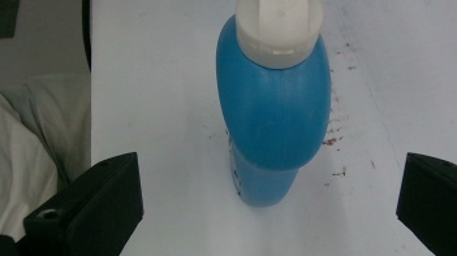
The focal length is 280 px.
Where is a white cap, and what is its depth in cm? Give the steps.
Pixel: (279, 16)
Edge pixels: (237, 30), (319, 30)
Size in pixels = 319 - 237 = 82 px
Physical size ≈ 2.9 cm
Distance from the camera = focal length · physical size / size in pixels = 280 · 2.9 / 82 = 9.9 cm
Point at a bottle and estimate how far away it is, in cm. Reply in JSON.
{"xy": [272, 66], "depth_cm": 11.0}
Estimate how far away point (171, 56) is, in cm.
32.3
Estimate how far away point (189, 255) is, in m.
0.252
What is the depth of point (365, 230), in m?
0.258
